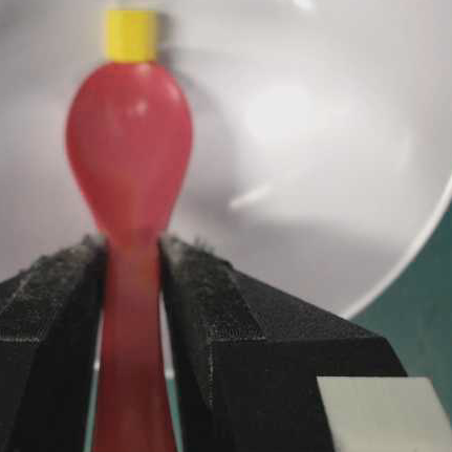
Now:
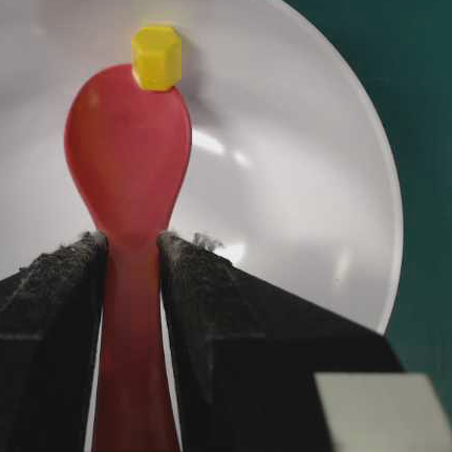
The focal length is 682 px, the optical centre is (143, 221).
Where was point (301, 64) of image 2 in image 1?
out of view
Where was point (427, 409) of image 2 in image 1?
on the gripper
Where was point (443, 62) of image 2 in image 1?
out of view
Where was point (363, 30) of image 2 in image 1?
out of view
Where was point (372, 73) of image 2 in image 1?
out of view
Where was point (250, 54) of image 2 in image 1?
out of view
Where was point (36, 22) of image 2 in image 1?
out of view
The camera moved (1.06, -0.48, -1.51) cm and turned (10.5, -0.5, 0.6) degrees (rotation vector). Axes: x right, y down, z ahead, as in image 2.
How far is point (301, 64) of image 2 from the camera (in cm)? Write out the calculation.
Same point in image 1: out of view, so can't triangulate
Depth by eye ≈ 20.5 cm
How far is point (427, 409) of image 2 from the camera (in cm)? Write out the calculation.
Same point in image 1: it moves with the camera, so can't triangulate
Depth by eye ≈ 7.3 cm
